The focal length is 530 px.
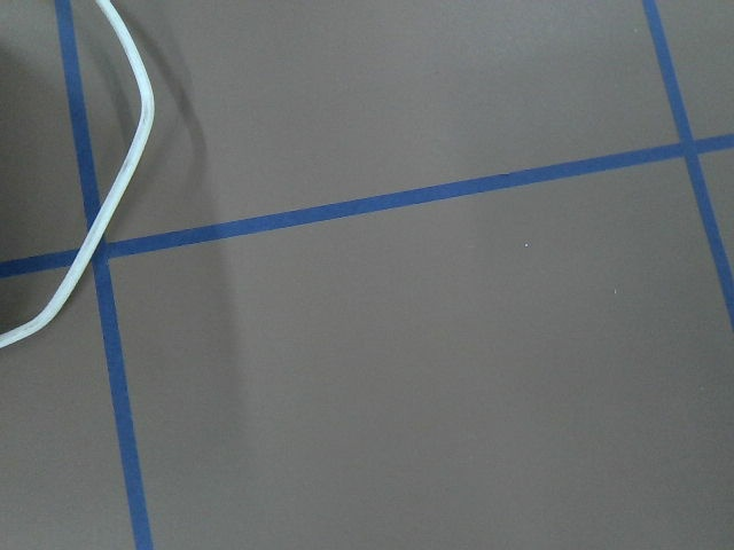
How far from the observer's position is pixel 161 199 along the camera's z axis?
1.117ft

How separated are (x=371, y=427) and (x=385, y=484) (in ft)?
0.12

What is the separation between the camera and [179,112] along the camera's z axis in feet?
1.14

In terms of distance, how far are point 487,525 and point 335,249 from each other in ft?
0.65

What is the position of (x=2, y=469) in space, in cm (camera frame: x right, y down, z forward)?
(-21.7, 11.5, 31.5)

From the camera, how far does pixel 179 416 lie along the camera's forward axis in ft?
1.07

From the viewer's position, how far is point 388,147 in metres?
0.35

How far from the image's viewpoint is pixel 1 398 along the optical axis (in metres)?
0.32

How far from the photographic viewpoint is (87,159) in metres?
0.34

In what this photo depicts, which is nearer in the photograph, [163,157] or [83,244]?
[83,244]

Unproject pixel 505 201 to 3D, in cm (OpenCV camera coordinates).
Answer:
(9.3, -5.1, 35.7)

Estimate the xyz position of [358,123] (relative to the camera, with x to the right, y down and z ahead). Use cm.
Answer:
(-0.6, -10.3, 35.5)

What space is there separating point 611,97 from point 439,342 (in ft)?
0.69

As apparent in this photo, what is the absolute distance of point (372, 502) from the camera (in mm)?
330

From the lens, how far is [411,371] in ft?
1.12

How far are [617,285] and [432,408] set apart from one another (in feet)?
0.49

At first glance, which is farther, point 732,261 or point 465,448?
point 732,261

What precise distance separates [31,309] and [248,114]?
7.19 inches

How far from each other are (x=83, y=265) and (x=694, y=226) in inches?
15.63

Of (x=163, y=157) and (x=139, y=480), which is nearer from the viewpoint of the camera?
(x=139, y=480)

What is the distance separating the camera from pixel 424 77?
36.2 cm
